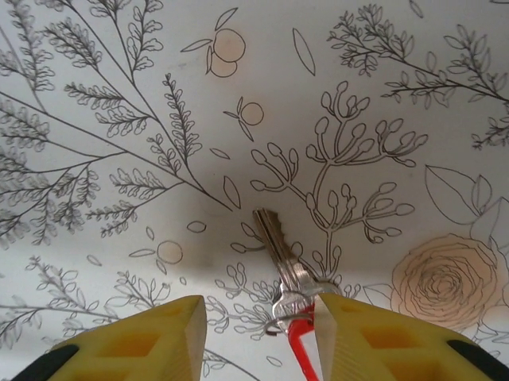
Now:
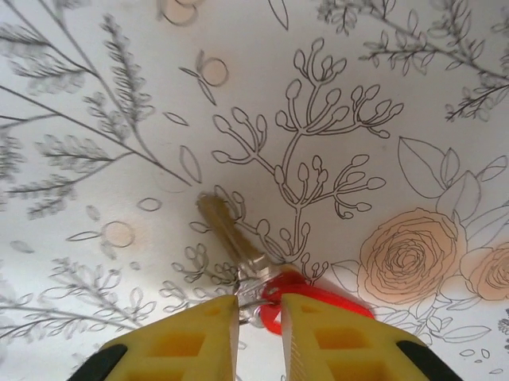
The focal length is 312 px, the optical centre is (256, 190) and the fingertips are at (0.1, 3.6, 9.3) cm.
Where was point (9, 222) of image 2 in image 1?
[85, 239]
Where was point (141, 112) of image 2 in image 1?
[191, 148]
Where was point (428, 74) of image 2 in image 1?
[450, 106]
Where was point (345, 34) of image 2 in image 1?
[367, 76]
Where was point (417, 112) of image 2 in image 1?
[443, 142]
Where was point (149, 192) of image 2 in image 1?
[197, 216]
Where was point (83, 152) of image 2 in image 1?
[145, 182]
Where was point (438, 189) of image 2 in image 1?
[471, 215]
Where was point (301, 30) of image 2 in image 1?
[327, 75]
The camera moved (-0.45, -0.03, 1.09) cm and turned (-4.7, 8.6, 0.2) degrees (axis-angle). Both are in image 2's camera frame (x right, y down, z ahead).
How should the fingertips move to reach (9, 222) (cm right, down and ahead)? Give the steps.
Match in image 1: (85, 239)
Lens distortion: small, but there's too little parallax to triangulate reliably
Depth by eye ≈ 8.8 cm
Right of the camera ≈ -7.1 cm
Down from the camera ≈ 0.9 cm
Offset = (right, down, depth) − fingertips = (-7.1, 0.9, 8.8) − (0.1, 3.6, 9.3) = (-7.2, -2.7, -0.5) cm
Would closing now pinch that exact spot? no
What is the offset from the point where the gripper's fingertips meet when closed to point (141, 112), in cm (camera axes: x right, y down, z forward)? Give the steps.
Match in image 1: (191, 148)
Lens distortion: small
Corrected for the turn = (191, 148) rotated by (4.7, -8.6, -0.2) degrees = (139, 119)
Shift in y = 119 − 112 = 7 px, too small to triangulate
Depth by eye ≈ 8.2 cm
Right of the camera = (x − centre x) × depth / focal length = (141 − 256) × 8.2 / 312 = -3.0 cm
Down from the camera = (y − centre y) × depth / focal length = (112 − 190) × 8.2 / 312 = -2.0 cm
Offset = (right, down, depth) − fingertips = (-3.0, -2.0, 8.2) − (0.1, 3.6, 9.3) = (-3.1, -5.6, -1.1) cm
Would closing now pinch that exact spot? no
